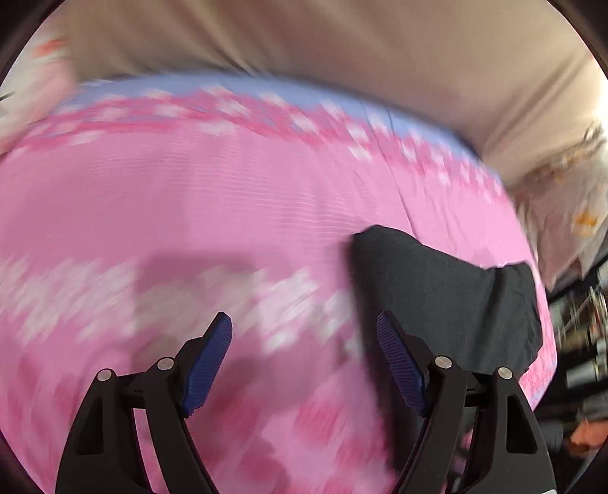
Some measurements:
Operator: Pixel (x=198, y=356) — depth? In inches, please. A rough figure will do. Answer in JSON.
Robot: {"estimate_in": 3}
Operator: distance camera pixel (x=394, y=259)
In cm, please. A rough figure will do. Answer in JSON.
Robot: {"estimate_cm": 20}
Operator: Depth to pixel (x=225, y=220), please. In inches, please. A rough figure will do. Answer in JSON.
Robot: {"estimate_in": 7}
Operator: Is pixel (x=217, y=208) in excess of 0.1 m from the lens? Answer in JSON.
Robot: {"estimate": true}
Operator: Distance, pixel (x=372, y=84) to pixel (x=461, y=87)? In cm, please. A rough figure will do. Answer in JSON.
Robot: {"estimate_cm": 18}
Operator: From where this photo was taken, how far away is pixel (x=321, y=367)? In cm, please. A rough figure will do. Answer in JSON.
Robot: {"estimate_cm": 16}
